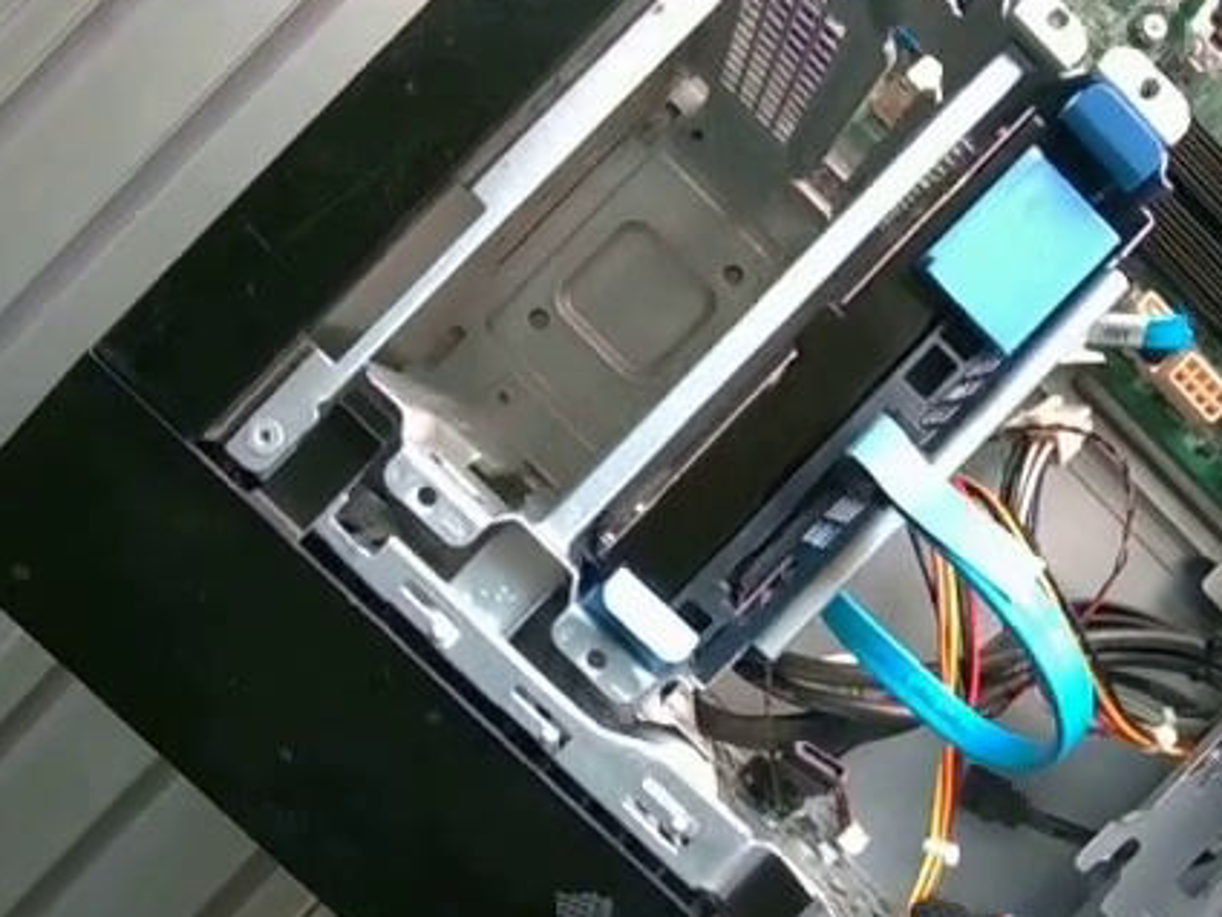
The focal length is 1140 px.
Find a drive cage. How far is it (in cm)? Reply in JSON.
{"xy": [603, 286], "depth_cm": 32.8}
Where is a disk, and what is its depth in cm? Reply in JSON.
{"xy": [837, 503], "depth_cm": 18.4}
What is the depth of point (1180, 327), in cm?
27.5
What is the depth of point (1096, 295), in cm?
18.9
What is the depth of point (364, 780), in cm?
16.0
